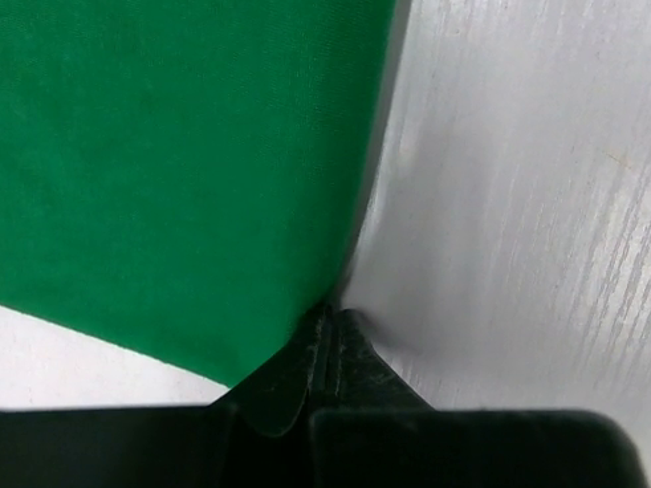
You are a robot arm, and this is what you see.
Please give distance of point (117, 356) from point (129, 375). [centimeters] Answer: 0.8
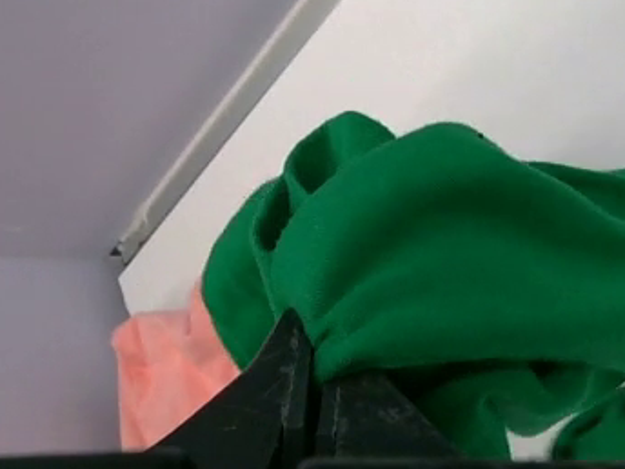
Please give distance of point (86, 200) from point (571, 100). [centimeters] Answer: 46.6
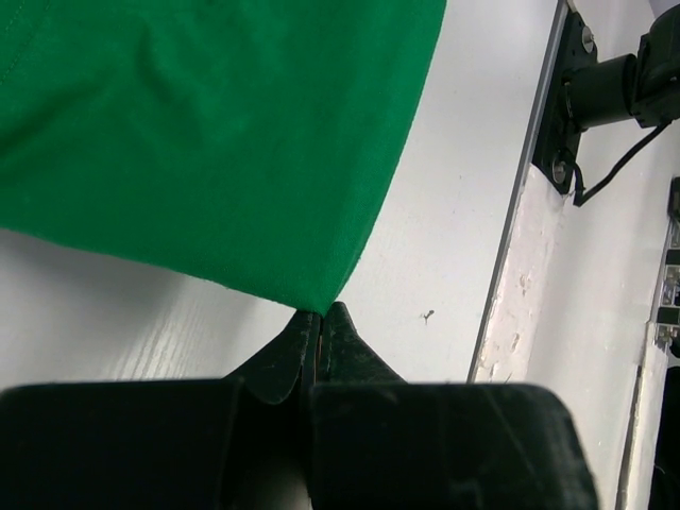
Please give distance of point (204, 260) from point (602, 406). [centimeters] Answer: 62.6
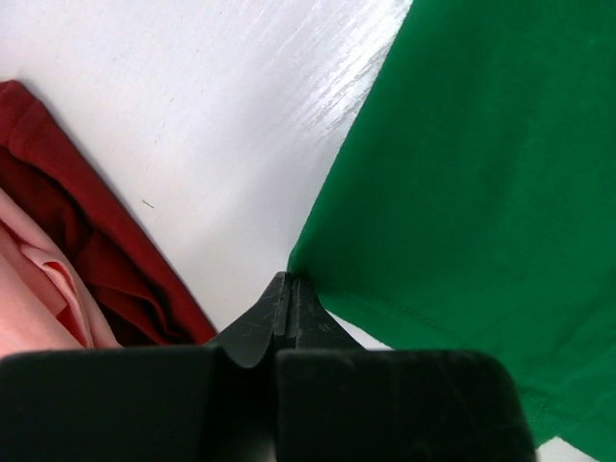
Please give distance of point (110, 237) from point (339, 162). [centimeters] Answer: 12.3
